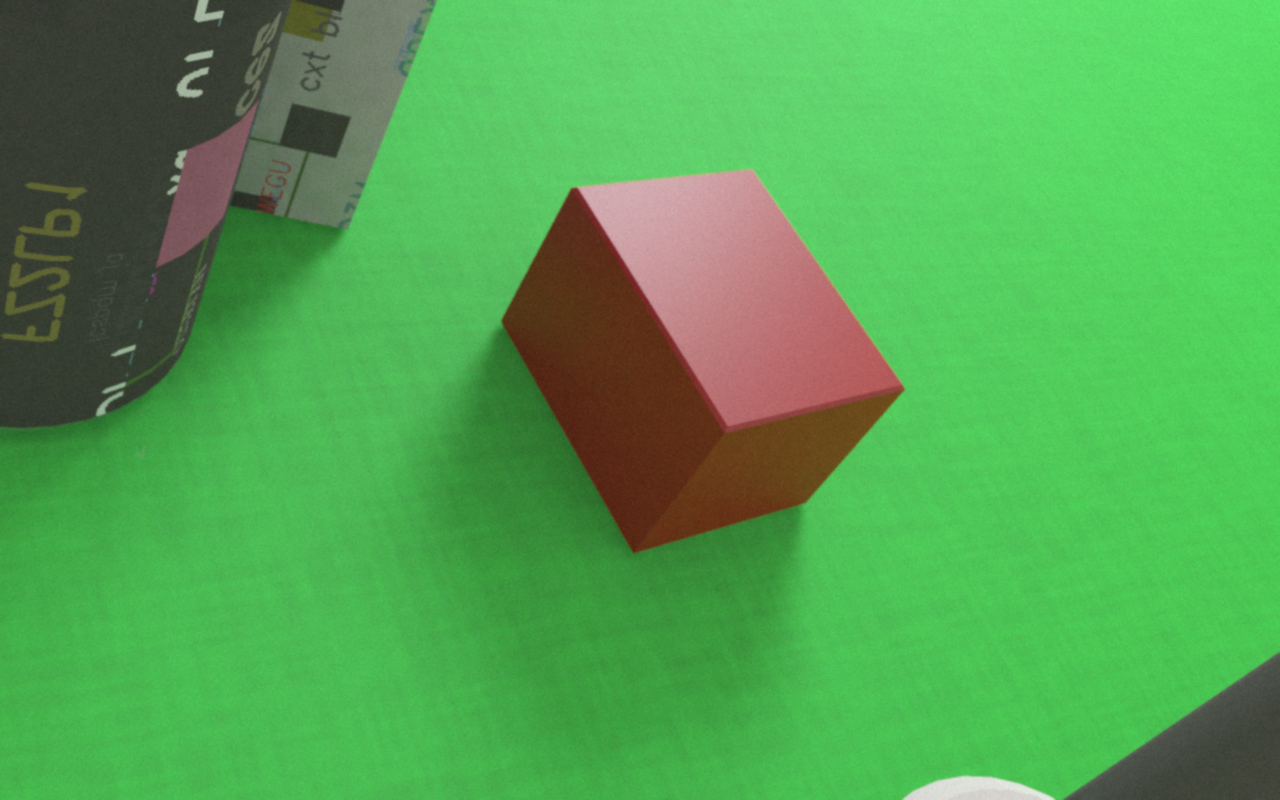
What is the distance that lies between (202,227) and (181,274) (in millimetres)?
10

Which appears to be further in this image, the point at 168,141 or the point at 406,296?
the point at 406,296

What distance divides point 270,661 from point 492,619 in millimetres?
43

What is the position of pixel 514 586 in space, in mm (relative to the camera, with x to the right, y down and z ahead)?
(-24, 35, 281)

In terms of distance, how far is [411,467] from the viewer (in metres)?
0.288

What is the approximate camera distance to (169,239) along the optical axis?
23.3cm

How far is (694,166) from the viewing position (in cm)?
38.6

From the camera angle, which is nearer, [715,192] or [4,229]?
[4,229]

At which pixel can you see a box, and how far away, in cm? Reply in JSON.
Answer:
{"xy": [694, 353], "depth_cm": 27.6}

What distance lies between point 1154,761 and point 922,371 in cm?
18.1

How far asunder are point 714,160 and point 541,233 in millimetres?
67

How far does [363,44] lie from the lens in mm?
281

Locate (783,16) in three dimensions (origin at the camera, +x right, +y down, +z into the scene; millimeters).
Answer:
(44, -117, 451)

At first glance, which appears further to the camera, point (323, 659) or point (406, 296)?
point (406, 296)

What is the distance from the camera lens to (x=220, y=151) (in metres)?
0.227

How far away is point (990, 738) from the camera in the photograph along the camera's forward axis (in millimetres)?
307

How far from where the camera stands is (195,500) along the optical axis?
10.38 inches

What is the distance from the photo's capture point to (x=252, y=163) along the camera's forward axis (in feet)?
0.987
